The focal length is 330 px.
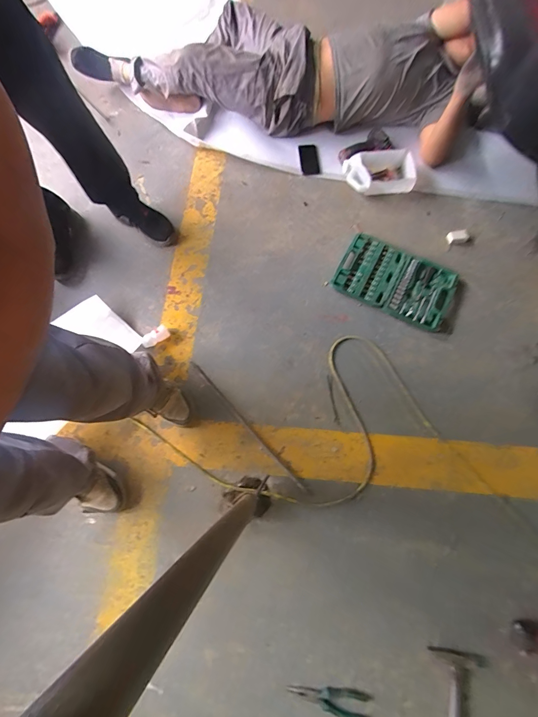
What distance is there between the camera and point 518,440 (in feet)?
3.32

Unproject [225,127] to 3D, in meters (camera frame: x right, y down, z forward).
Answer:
(-0.179, -0.948, 1.345)

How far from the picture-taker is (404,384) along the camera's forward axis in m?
1.04

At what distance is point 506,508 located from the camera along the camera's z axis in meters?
0.91

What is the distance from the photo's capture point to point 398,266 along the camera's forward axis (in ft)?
3.72

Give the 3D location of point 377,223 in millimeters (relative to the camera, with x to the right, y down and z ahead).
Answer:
(402, -502, 1217)

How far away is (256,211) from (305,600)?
1.25m

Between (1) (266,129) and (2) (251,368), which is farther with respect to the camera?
(1) (266,129)

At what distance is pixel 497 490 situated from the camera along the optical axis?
92.1 centimetres

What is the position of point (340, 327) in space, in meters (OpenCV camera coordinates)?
(0.239, -0.104, 1.088)

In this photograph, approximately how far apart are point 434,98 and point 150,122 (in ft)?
3.71

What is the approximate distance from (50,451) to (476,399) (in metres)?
1.13

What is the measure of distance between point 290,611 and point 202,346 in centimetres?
77.3

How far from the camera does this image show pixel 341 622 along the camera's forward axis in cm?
83.4

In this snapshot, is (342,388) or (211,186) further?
(211,186)

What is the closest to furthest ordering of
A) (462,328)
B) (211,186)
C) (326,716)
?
(326,716) → (462,328) → (211,186)

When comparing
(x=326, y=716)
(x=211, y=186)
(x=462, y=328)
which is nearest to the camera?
(x=326, y=716)

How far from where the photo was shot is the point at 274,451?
38.25 inches

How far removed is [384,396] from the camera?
1.02m

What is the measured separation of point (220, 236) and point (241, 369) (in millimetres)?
503

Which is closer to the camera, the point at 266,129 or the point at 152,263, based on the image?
the point at 152,263

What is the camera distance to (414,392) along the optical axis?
3.359 feet

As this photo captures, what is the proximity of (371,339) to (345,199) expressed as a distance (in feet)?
1.81
